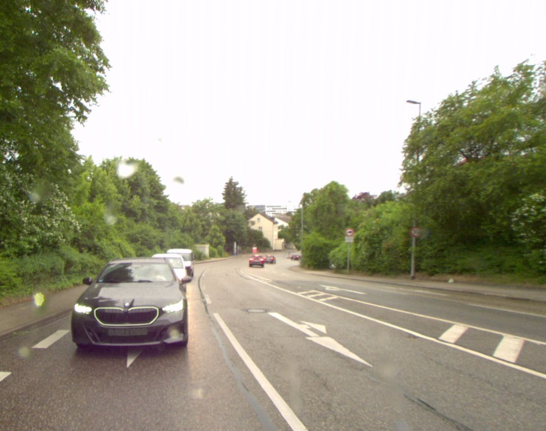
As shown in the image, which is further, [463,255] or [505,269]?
[463,255]

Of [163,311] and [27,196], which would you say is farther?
[27,196]

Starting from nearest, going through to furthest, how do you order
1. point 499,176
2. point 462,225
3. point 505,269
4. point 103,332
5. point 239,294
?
point 103,332, point 239,294, point 499,176, point 505,269, point 462,225

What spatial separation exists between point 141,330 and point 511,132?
60.2 ft

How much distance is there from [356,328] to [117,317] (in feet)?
18.5

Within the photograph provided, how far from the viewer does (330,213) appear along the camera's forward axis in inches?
2044

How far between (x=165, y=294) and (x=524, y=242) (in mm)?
16884

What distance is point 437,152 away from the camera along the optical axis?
22.0 m

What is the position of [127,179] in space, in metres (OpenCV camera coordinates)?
(-18.48, -4.71, 47.97)

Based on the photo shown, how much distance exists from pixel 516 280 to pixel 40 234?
1920cm

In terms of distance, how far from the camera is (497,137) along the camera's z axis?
2039 cm

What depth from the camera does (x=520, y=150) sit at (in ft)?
73.6

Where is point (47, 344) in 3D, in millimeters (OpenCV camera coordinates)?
(-4206, 2376, 6460)

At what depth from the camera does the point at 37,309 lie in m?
9.44

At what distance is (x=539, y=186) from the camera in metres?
19.1

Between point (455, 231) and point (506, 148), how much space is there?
14.6 feet

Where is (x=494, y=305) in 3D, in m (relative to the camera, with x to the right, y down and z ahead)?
(6.79, 3.03, 15.21)

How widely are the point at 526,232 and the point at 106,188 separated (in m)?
31.4

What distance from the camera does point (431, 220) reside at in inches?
1024

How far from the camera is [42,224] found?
12519 millimetres

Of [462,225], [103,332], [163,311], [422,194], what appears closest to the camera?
[103,332]

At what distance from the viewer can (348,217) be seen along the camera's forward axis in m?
53.5

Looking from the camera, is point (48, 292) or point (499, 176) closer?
point (48, 292)
